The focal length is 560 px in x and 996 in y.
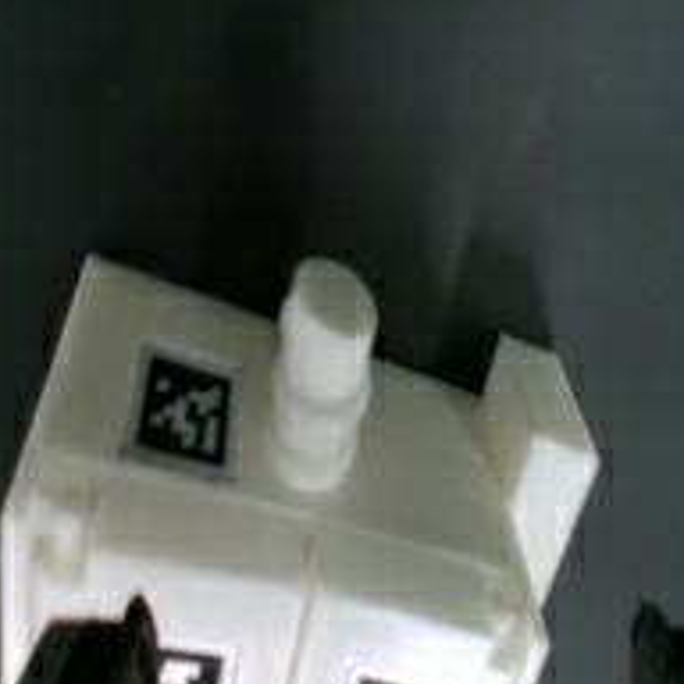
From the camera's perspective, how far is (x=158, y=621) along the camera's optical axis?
12.1 centimetres

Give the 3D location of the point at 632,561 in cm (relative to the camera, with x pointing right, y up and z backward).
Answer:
(11.3, -4.8, -21.5)

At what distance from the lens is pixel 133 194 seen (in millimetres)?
152

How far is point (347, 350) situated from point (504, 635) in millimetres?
56

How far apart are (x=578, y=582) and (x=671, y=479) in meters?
0.040

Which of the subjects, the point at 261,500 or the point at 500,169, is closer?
the point at 261,500

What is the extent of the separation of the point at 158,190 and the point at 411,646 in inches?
3.66

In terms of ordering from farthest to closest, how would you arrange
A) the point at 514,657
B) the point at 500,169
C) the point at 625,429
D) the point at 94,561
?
the point at 625,429 > the point at 500,169 > the point at 514,657 > the point at 94,561

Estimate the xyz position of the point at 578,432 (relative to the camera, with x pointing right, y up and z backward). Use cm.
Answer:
(6.8, -1.5, -16.0)

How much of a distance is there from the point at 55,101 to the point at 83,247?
0.023m

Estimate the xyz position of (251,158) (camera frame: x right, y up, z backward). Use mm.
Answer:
(-24, 28, -152)

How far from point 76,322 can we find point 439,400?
10.2 centimetres

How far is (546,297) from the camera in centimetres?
17.4

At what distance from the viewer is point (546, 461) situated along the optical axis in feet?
0.507

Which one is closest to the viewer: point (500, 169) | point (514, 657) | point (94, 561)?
point (94, 561)

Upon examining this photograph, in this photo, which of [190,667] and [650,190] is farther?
[650,190]

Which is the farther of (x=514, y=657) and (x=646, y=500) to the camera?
(x=646, y=500)

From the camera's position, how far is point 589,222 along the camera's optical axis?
0.167 meters

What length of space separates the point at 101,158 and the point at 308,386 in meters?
0.065

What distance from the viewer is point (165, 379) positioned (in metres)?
0.142

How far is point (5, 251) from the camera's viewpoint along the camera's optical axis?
0.503ft

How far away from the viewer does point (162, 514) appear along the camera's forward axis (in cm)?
12.1

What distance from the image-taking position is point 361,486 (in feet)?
0.471
